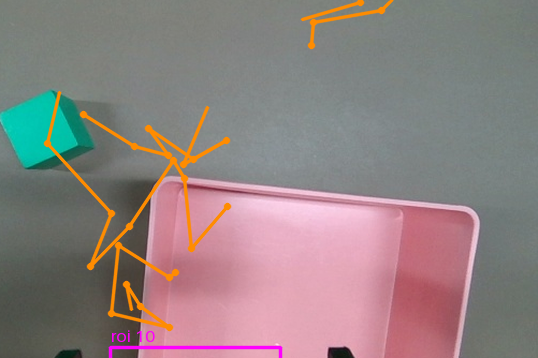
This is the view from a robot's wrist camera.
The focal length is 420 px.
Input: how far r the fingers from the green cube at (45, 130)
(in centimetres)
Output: 25.0cm
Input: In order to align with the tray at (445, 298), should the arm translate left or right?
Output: right
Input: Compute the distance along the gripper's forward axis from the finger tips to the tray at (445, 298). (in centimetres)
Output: 16.2cm
